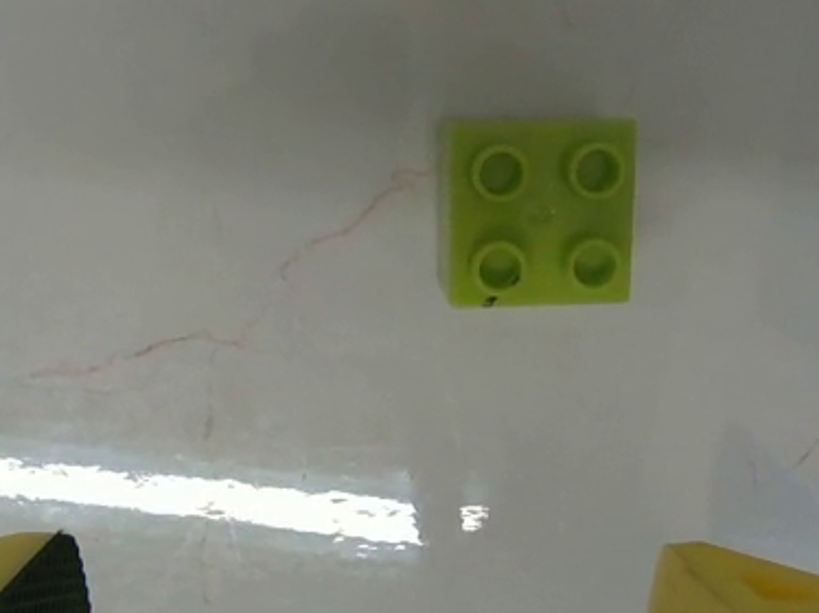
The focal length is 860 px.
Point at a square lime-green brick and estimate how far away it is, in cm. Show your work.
Pixel: (537, 191)
Edges: (443, 214), (633, 214)
Span in pixels = 633 − 443 = 190 px
Real span ≈ 3.3 cm
Depth = focal length × real span ÷ span in pixels = 860 × 3.3 ÷ 190 = 14.9 cm
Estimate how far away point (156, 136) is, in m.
0.161
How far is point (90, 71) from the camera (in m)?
0.158
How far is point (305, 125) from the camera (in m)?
0.161
